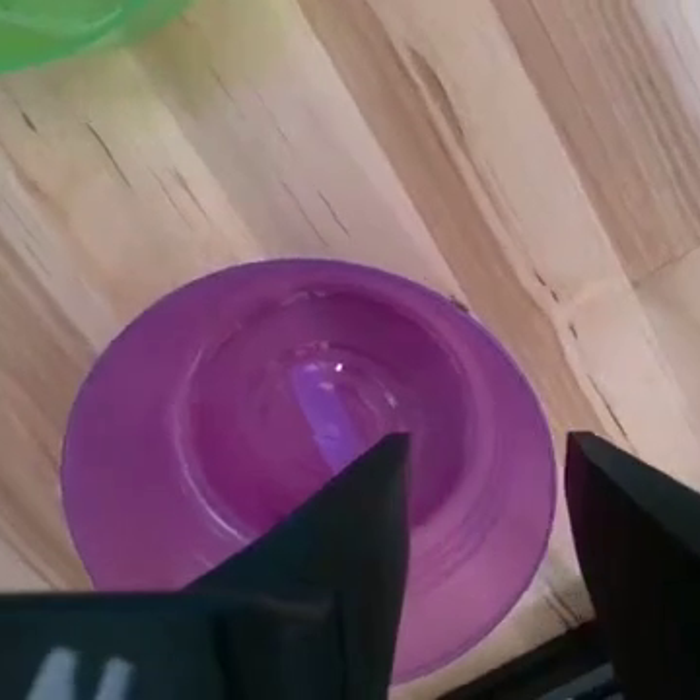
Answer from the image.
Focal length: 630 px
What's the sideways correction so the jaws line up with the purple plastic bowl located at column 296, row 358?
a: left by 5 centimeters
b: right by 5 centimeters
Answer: a
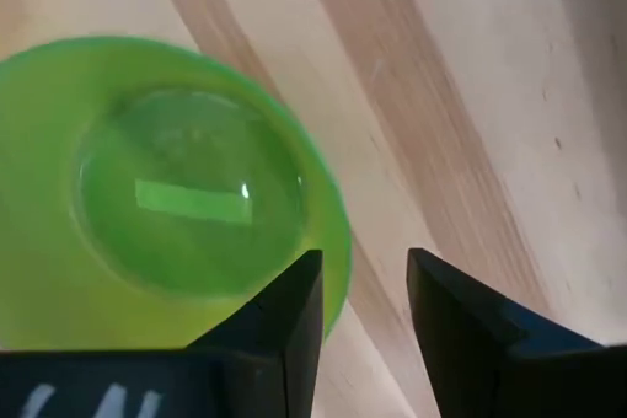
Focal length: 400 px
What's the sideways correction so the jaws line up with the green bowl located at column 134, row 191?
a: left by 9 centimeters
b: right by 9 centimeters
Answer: a
